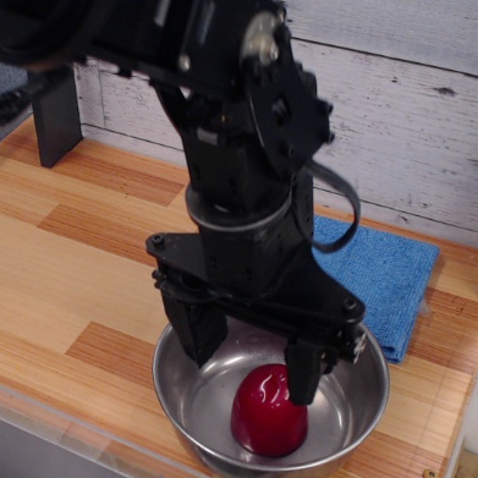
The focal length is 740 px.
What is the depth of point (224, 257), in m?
0.292
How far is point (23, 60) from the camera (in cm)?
16.6
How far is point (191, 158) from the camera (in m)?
0.264
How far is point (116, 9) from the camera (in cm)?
17.8
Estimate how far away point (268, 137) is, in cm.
23.8
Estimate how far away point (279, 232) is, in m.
0.289
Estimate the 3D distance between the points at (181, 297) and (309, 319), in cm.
6.0
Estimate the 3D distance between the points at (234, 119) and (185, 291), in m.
0.102
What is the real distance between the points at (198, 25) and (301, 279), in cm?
13.4
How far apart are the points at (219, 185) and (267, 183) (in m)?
0.017
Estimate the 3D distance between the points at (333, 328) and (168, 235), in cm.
8.5
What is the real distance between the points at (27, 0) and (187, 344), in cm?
22.0
